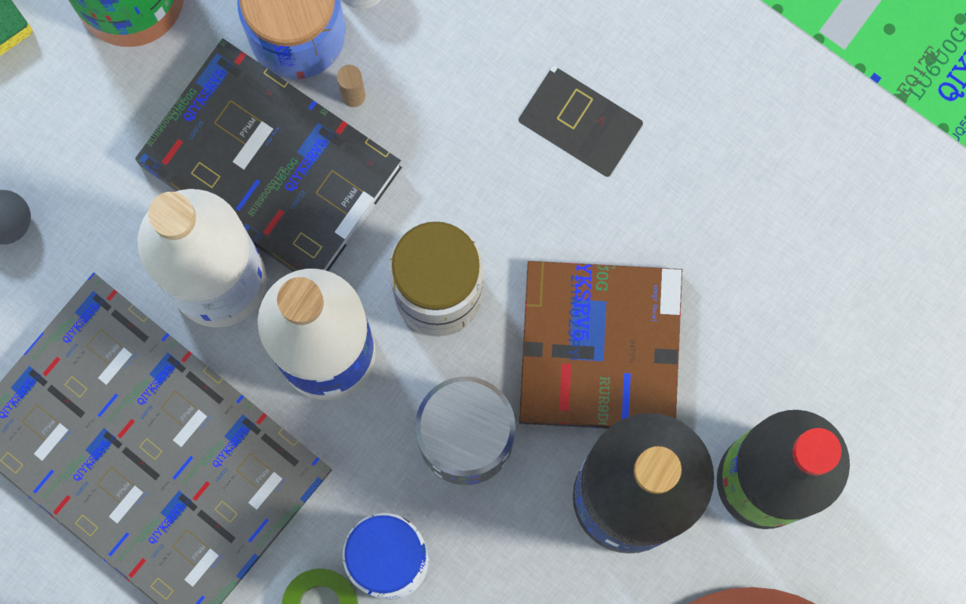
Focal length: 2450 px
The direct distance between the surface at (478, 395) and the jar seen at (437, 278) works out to 0.10 metres.
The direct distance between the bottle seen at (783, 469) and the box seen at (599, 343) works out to 0.27 metres.
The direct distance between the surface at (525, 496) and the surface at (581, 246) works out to 0.20 metres.
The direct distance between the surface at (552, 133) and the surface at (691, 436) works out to 0.37 metres.
